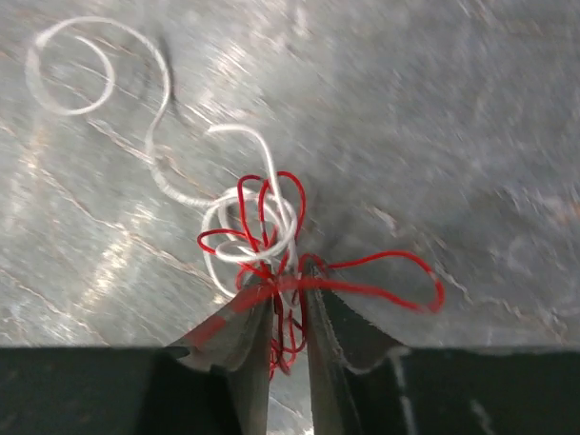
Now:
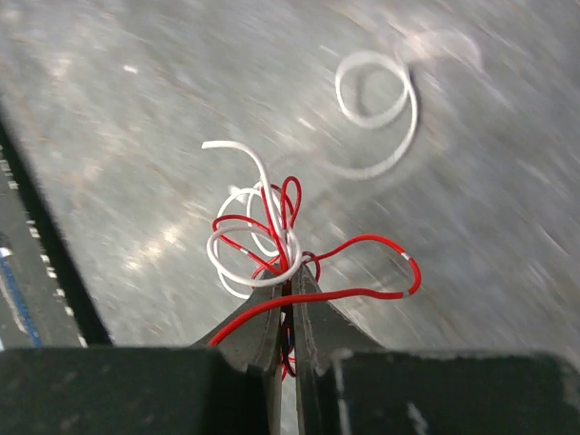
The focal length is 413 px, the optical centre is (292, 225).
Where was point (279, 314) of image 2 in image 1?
on the gripper
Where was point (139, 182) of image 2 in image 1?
out of view
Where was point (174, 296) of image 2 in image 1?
out of view
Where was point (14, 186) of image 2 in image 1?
out of view
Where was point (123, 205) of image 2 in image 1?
out of view
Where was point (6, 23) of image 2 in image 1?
out of view
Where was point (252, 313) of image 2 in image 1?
on the gripper
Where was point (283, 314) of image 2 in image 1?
on the gripper
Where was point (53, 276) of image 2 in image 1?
out of view
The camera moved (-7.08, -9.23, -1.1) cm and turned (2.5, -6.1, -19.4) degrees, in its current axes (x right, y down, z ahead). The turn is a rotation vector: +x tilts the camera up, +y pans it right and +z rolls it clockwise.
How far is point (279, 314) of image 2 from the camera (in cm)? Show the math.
In image 1: it moves with the camera, so can't triangulate
Depth by eye ≈ 9.9 cm
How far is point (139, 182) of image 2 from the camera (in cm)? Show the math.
In image 1: out of view, so can't triangulate
Depth by eye ≈ 24.0 cm
